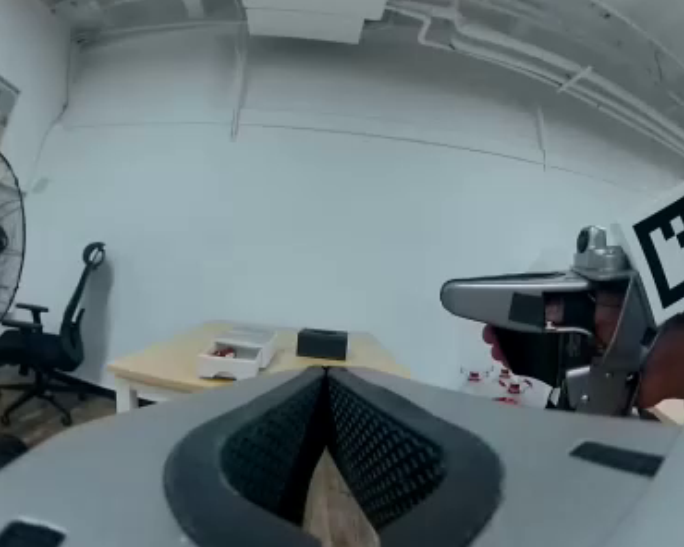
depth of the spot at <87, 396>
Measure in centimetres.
156.5 centimetres
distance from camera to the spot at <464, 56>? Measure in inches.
76.9 inches
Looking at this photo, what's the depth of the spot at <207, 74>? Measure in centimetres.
168.9 centimetres
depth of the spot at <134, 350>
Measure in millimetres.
1654 millimetres
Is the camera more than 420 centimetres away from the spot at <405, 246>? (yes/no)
No
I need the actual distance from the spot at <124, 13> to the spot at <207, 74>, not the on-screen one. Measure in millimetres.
1129 millimetres
